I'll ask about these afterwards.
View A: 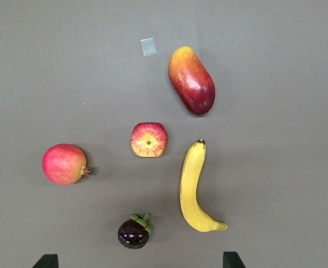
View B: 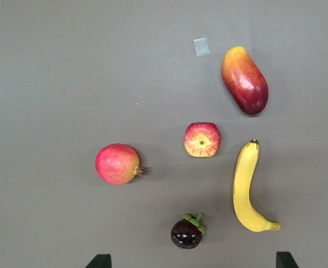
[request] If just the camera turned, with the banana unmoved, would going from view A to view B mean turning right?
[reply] no
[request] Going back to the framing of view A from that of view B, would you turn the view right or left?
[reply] right
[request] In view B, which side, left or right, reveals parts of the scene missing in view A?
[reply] left
